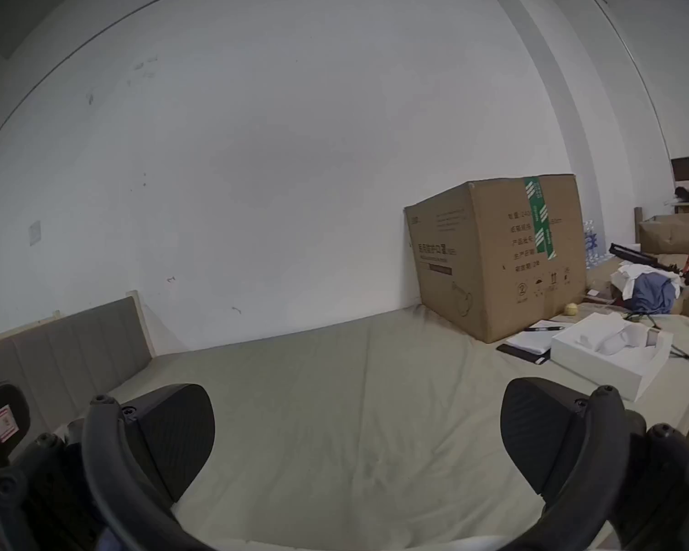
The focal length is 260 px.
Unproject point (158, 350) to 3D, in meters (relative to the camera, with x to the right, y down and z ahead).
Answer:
(-1.051, 0.437, 1.196)

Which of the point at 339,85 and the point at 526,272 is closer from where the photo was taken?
the point at 526,272

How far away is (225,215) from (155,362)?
2.763 ft

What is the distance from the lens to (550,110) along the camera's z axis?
1.258 meters

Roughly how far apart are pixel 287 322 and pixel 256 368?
15.64 inches

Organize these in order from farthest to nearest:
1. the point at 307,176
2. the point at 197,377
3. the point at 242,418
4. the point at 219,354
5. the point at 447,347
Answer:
1. the point at 307,176
2. the point at 219,354
3. the point at 197,377
4. the point at 447,347
5. the point at 242,418

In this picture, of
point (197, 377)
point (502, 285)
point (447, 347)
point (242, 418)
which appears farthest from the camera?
point (197, 377)

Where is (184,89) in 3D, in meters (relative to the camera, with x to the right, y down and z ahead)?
(-0.933, -1.047, 1.047)

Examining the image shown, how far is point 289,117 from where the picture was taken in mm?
1139

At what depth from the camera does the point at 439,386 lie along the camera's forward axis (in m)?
0.571

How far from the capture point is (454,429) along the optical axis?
412mm

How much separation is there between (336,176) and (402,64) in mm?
827

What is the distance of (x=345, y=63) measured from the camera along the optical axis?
3.678 ft

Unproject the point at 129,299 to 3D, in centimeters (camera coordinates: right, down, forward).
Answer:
(-113.5, 14.0, 106.4)

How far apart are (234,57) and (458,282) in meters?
1.663

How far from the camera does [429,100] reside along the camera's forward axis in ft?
3.896

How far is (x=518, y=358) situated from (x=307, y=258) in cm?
97.0

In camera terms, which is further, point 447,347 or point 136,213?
point 136,213

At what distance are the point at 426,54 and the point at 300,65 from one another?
774mm

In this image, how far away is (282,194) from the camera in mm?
1184

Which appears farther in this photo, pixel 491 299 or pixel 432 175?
pixel 432 175

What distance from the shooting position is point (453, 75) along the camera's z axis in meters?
1.177

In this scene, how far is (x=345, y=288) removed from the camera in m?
1.266
